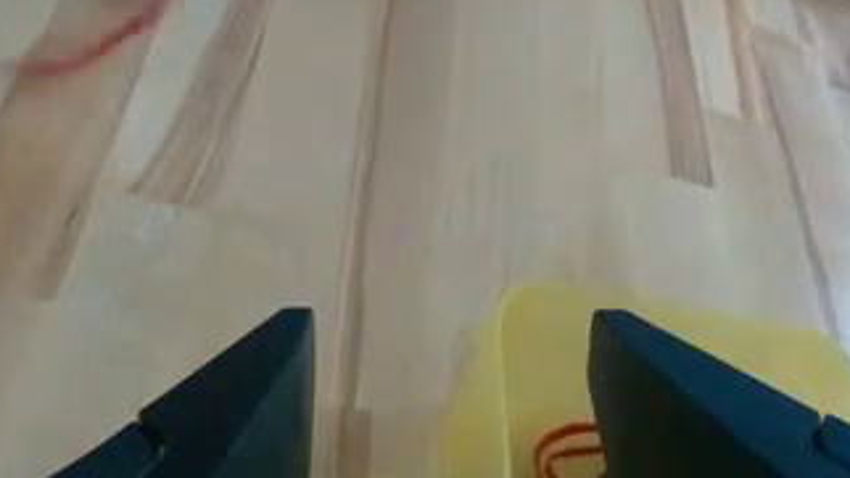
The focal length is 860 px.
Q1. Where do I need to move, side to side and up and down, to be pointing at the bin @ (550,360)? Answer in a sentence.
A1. Aiming the tool tip at the bin @ (550,360) without moving forward requires 4.0 cm right and 8.9 cm down.

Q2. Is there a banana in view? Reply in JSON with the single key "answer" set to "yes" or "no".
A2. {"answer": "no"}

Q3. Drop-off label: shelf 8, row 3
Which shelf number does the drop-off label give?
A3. Shelf 8

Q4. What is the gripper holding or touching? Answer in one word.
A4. Nothing

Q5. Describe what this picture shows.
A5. A gripper's two dark jaws are open above a pale wooden surface, with a yellow container holding something reddish at the lower right and a blurry red strand at the upper left.

